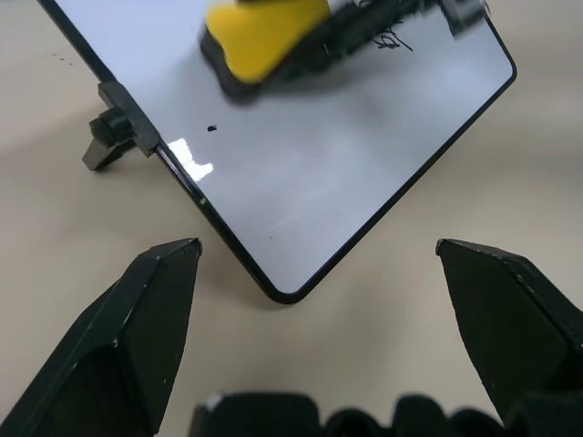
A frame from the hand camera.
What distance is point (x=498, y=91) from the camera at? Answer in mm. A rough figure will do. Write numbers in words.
Two hundred sixty-four millimetres.

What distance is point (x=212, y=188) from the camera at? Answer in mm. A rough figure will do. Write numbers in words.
One hundred fifty-five millimetres.

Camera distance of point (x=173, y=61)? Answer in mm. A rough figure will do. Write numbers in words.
One hundred fifty-eight millimetres.

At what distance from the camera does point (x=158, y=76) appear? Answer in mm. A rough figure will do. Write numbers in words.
One hundred fifty-four millimetres.

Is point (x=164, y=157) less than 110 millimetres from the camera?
No.

